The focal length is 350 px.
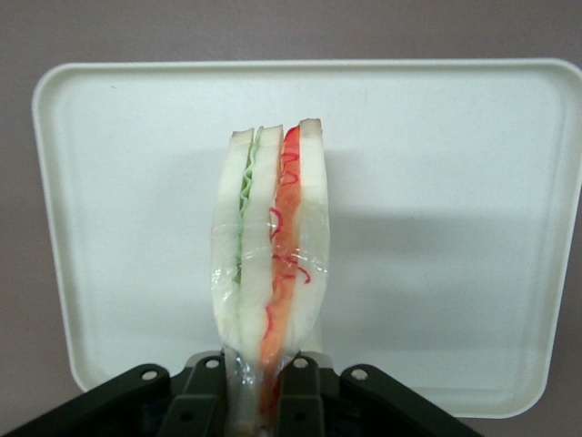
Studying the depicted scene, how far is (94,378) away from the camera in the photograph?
0.986ft

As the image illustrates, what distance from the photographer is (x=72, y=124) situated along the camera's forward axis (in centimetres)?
25.9

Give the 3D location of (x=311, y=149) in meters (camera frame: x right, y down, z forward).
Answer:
(0.008, -0.032, 0.153)

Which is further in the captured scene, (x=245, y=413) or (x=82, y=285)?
(x=82, y=285)

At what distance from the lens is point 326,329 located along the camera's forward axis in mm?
282

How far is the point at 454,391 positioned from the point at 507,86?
235 mm

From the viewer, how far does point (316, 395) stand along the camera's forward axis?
0.313 feet

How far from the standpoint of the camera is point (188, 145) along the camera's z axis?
25.8 cm

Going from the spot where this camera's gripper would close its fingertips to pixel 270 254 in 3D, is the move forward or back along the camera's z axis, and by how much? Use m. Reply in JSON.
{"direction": "back", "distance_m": 0.031}

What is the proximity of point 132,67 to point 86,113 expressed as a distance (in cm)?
4.8

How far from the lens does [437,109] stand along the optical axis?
0.243 metres

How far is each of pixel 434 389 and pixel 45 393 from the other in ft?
1.109

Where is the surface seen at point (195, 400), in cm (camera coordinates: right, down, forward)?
(-2.6, 4.7, 9.2)

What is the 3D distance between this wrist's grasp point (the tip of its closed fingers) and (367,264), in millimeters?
127

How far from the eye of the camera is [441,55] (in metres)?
0.236

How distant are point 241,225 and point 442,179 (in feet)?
0.572

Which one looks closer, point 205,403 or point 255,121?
point 205,403

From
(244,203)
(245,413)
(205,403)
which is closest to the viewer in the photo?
(205,403)

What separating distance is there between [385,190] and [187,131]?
0.150m

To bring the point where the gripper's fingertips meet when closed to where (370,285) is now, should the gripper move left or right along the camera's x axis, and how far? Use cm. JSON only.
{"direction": "right", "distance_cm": 7.2}

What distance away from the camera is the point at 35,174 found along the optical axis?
271 millimetres

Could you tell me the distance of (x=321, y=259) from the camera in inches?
5.21

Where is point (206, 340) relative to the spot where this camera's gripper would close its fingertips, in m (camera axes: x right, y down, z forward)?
(-0.059, 0.045, 0.127)

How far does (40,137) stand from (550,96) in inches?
14.30

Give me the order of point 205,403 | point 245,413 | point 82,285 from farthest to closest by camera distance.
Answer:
1. point 82,285
2. point 245,413
3. point 205,403

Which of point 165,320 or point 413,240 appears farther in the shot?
point 165,320

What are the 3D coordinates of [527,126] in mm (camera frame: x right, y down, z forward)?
(162, -67, 242)
